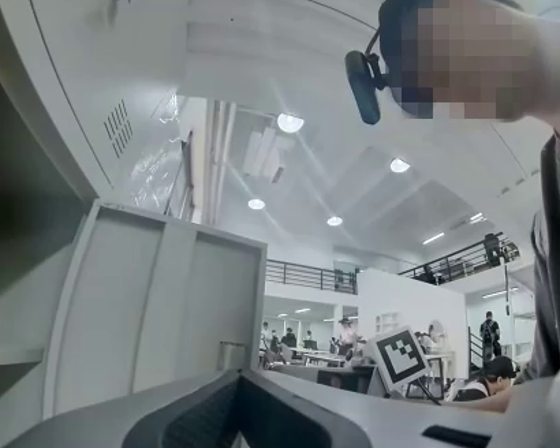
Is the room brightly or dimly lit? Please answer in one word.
Brightly
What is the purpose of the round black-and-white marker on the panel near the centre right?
The marker is square rather than round, and its purpose cannot be confirmed from the photo, although it resembles a visual tracking tag.
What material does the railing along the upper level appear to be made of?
The railing appears to be made of metal.
What's the distance from my viewpoint to the surface at 301,105? Tell me briefly.
It's 1413 millimeters away.
Between the surface at 333,406 and the surface at 208,163, which is further from where the shot was taken? Tell me briefly.
The surface at 208,163 sits farther back.
Report the depth value at the spot near 160,313. Tell me briefly.
I'd say 203 millimeters.
